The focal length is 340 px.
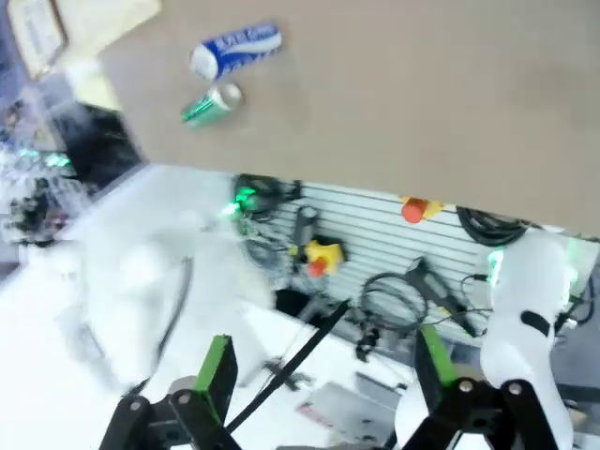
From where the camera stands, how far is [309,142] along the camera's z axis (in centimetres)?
51.3

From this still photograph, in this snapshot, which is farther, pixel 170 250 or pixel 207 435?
pixel 170 250

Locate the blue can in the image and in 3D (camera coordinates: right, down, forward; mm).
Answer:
[233,49], at (-84, -217, 357)

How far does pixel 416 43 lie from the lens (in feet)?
1.063

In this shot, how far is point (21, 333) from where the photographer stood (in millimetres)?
1180

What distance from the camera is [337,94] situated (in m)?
0.428

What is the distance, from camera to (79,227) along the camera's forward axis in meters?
1.469

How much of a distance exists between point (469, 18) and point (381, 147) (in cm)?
21.4

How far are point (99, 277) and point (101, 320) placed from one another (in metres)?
0.238

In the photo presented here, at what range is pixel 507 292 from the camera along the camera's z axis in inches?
17.72

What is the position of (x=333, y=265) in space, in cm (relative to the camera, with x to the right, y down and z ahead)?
(6.9, 8.0, 81.1)

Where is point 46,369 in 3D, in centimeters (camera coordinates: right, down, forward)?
(-133.2, 70.8, 128.7)

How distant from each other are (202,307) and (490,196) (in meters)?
1.919

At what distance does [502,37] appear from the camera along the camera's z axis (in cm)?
26.4

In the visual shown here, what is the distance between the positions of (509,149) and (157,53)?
2.055 feet

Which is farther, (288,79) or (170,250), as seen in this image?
(170,250)

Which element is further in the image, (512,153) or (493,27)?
(512,153)

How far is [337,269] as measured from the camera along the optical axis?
0.881 m
